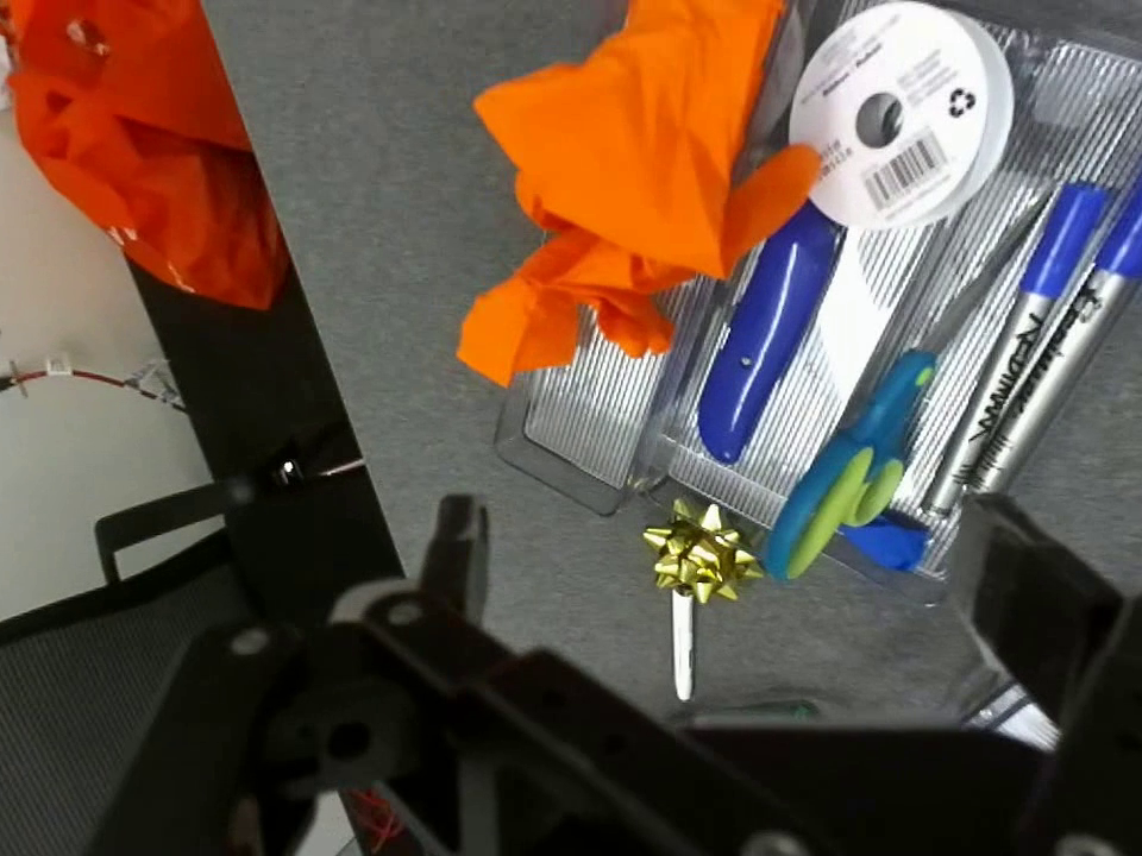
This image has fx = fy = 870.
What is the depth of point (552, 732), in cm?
8.5
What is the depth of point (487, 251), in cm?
52.1
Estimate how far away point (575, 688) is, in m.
0.093
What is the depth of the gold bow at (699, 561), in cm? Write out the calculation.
Actual span ≈ 6.1 cm
Edge pixels: (667, 522), (732, 601)
Span in the image = √((732 − 667)² + (601 − 522)²) = 102 px
Distance from the camera = focal length × actual span / span in the image = 870 × 6.1 / 102 = 52.0 cm
